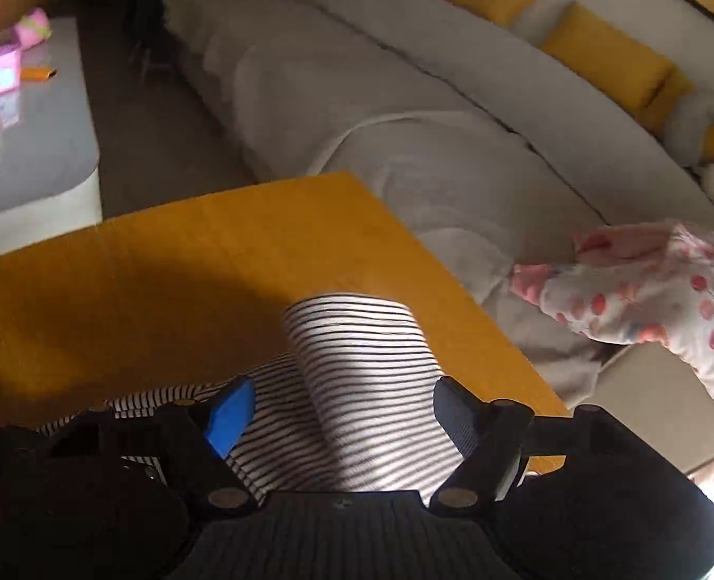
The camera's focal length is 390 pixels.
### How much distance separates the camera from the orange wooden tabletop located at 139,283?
237 mm

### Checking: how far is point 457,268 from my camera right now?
593 mm

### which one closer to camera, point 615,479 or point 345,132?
point 615,479

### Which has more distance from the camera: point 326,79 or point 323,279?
point 326,79

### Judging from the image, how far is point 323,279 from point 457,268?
345 mm

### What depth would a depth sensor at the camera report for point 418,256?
362 mm

